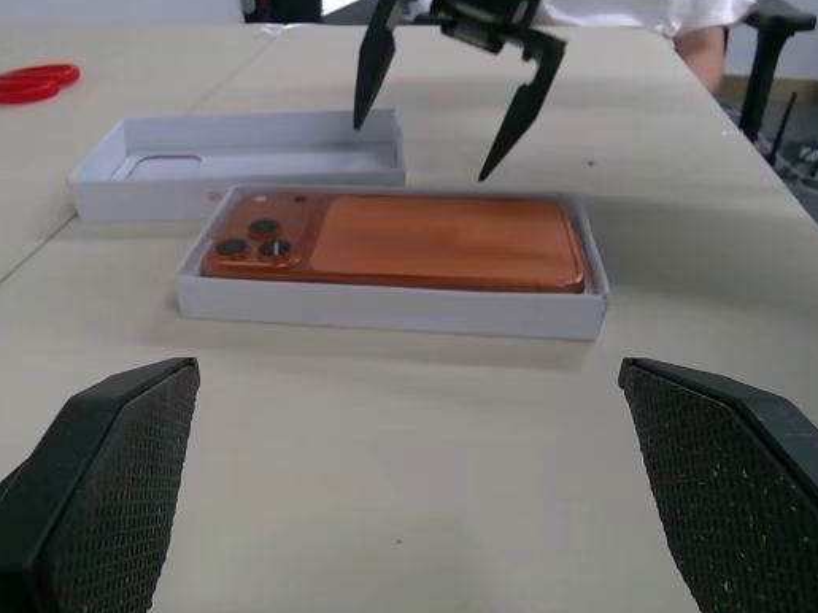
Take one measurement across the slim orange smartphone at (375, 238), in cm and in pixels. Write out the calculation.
True span ~ 15.6 cm
Endpoints: (218, 231), (578, 248)
Apparent span = sqrt((578 - 218)**2 + (248 - 231)**2) = 360 px
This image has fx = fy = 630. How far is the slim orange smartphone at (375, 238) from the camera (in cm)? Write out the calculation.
Depth = focal length * true span / apparent span = 630 * 15.6 / 360 = 27.3 cm
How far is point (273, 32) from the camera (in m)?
0.687
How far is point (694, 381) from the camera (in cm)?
8.4
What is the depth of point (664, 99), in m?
0.471
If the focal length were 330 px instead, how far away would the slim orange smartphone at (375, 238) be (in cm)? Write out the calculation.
Depth = focal length * true span / apparent span = 330 * 15.6 / 360 = 14.3 cm
